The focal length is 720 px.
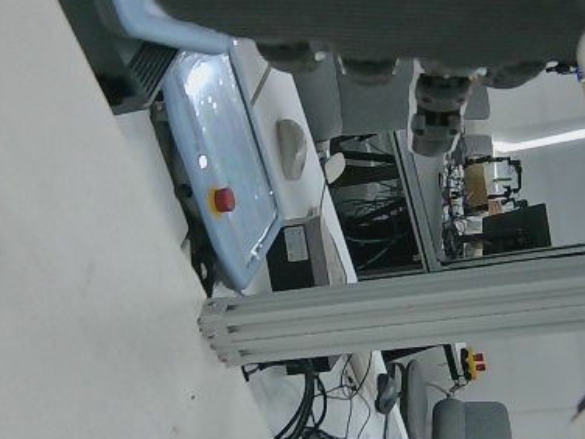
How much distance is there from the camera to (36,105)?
52.1cm

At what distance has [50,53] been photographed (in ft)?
1.786

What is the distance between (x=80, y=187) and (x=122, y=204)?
0.057 metres

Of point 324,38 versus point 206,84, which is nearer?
point 324,38

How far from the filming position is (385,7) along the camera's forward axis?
9.3cm

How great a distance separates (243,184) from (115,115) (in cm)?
22.4

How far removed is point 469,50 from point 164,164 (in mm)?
691

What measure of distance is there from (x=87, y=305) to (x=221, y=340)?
21.6cm

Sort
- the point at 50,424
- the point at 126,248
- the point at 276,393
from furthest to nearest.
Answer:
the point at 276,393 → the point at 126,248 → the point at 50,424

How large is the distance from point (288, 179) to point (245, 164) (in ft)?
0.557

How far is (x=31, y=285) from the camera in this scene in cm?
49.3

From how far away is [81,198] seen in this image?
558 mm

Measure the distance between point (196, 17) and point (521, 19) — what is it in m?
0.044

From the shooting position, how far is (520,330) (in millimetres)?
649

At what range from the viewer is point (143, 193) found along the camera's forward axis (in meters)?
0.649

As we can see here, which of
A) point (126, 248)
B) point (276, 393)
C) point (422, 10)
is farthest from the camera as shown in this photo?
point (276, 393)

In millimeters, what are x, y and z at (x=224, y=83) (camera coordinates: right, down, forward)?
(-78, -160, 865)

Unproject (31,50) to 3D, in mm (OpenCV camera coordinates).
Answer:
(-180, -117, 526)

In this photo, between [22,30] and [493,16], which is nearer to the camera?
[493,16]

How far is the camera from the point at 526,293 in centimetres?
63.3

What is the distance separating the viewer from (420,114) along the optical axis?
22.0cm

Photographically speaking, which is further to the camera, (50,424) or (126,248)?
(126,248)

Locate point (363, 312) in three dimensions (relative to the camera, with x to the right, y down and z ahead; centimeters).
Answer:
(6.8, 8.9, 68.9)
